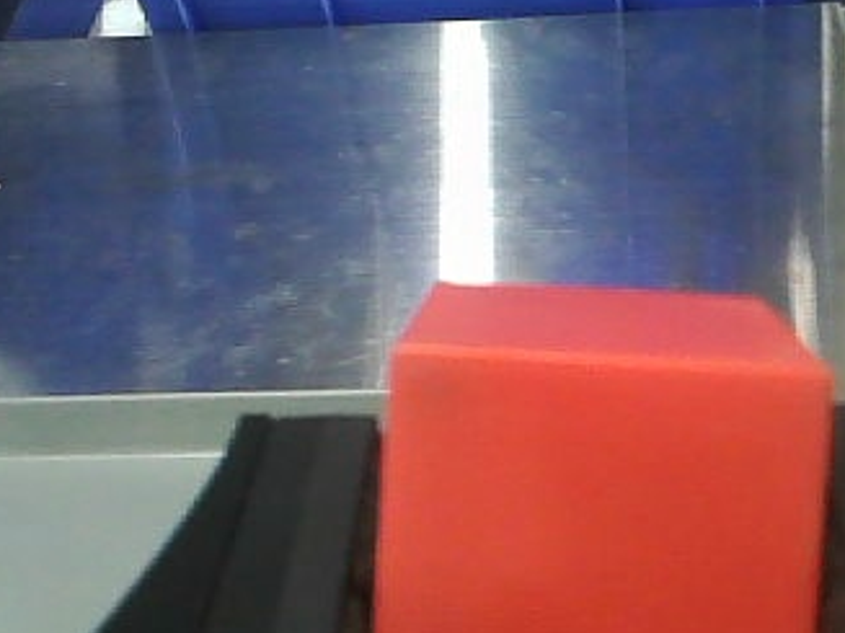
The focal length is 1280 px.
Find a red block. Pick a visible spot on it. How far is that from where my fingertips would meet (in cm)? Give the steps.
Where the fingertips would meet: at (589, 466), depth ≈ 12.0 cm
Red block: at (605, 453), depth ≈ 9.2 cm
Forward = object depth − fingertip depth = 9.2 − 12.0 = -2.8 cm
Right of the fingertips ≈ 0.1 cm
Down from the fingertips ≈ -0.8 cm
Straight-line distance = √(forward² + right² + down²) = √((-2.8)² + 0.1² + (-0.8)²) = 2.9 cm
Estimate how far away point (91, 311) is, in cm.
44.7
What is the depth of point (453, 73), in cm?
55.9
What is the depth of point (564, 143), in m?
0.515
